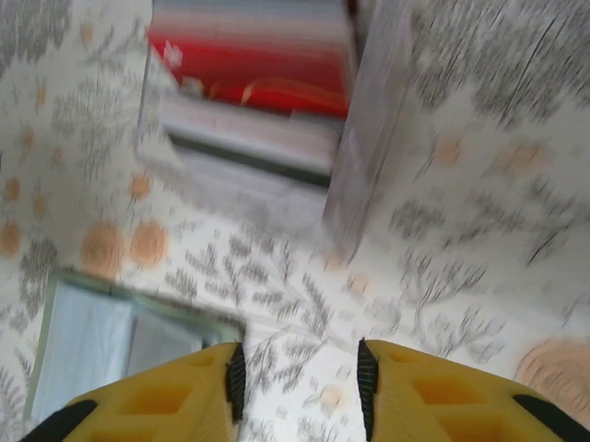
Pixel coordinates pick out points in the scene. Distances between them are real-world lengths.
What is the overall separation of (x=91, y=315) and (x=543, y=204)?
25.9 centimetres

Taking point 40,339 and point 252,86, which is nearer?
point 252,86

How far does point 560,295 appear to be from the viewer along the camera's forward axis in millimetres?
137

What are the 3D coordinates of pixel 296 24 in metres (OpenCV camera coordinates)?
(0.000, -0.064, 0.117)

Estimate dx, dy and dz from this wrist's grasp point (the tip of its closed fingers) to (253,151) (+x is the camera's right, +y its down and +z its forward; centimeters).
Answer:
(-1.8, -6.3, 4.7)

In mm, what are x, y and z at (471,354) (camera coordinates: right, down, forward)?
(72, 55, 147)

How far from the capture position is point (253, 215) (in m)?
0.190

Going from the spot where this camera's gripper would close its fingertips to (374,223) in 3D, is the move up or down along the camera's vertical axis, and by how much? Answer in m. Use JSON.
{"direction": "up", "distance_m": 0.034}

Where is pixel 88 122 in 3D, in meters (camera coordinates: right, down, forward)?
(-0.149, -0.070, 0.254)

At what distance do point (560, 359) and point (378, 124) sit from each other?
117 millimetres

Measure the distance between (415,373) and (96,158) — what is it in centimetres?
25.1

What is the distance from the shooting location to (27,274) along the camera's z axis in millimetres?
269

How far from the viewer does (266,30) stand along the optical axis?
12.0 cm

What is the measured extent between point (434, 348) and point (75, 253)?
236 mm

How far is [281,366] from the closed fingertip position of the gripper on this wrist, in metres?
0.095

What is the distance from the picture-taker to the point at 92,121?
0.828ft

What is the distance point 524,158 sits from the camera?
0.477 ft

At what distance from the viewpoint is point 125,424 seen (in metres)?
0.057

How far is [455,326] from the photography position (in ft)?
0.493

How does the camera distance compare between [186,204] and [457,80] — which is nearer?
[457,80]

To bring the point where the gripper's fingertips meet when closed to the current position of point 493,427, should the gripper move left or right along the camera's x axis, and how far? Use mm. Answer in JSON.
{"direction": "right", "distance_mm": 31}

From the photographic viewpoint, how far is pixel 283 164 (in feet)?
0.449

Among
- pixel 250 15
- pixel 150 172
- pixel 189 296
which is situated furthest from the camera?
pixel 150 172

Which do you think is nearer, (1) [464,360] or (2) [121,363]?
(1) [464,360]

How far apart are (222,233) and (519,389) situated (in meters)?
0.161

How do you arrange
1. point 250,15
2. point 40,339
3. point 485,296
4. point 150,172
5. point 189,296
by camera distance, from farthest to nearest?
point 40,339 > point 150,172 > point 189,296 > point 485,296 > point 250,15

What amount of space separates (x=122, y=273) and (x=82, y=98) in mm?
134
